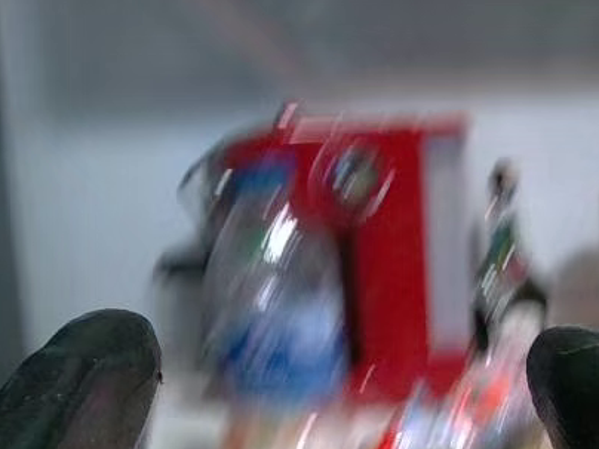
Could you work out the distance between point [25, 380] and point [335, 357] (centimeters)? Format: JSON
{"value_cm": 23.9}
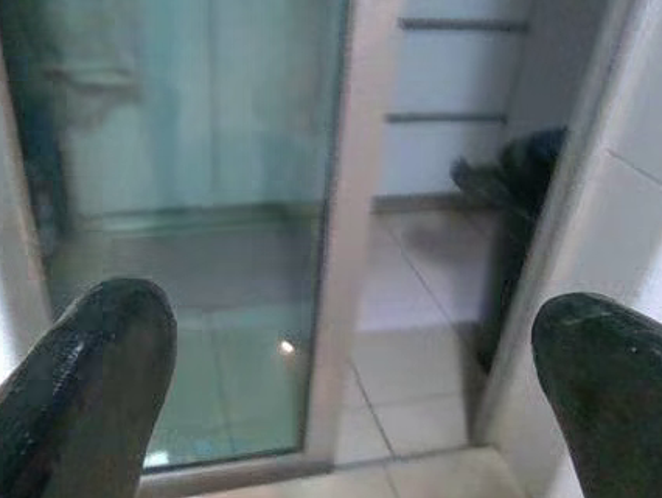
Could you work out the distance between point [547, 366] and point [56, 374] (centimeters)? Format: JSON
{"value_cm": 7.1}
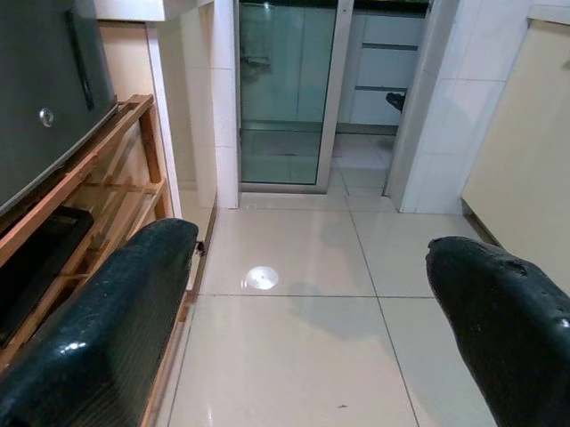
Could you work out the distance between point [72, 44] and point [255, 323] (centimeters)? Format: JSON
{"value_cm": 74.6}
